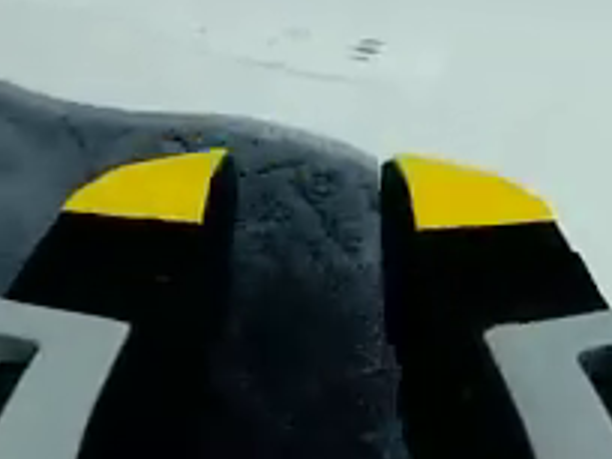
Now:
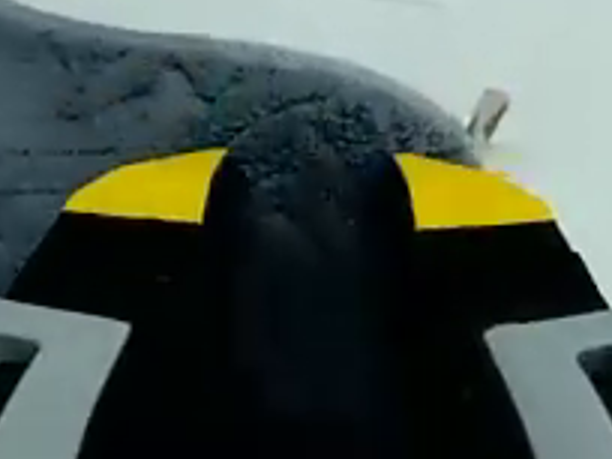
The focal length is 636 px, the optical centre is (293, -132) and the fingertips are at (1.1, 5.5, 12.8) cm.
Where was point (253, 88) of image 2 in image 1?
[240, 153]
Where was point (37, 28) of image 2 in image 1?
[56, 114]
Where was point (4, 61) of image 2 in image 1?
[29, 145]
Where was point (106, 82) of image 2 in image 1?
[114, 154]
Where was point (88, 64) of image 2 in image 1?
[100, 141]
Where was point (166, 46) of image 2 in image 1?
[167, 123]
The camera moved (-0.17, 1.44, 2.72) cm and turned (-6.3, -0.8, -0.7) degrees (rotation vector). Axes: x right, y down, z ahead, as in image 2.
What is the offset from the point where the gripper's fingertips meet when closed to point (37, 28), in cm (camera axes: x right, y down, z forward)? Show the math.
Same point in image 1: (56, 114)
Lens distortion: too large to triangulate
Depth: about 16.6 cm
Right of the camera: about -7.3 cm
Down from the camera: about 4.5 cm
From the fingertips = (right, down, depth) - fingertips = (-7.3, 4.5, 16.6) - (1.1, 5.5, 12.8) = (-8.4, -1.0, 3.8) cm
Would the fingertips close on that exact spot? no
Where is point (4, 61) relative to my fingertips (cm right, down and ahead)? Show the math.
Same point in image 1: (29, 145)
Lens distortion: too large to triangulate
Depth: about 15.4 cm
Right of the camera: about -7.8 cm
Down from the camera: about 5.2 cm
From the fingertips = (right, down, depth) - fingertips = (-7.8, 5.2, 15.4) - (1.1, 5.5, 12.8) = (-8.9, -0.3, 2.6) cm
Would the fingertips close on that exact spot? no
